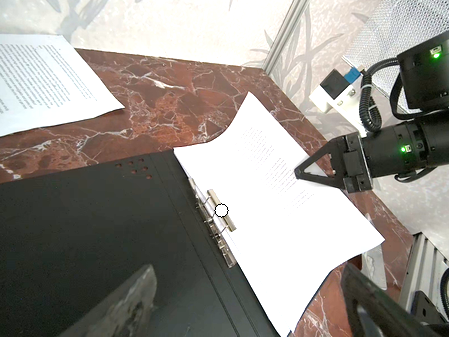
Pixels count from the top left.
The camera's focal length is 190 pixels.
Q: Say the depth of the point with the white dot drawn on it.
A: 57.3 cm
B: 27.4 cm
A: B
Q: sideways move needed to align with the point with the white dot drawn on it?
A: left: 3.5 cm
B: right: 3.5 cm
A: A
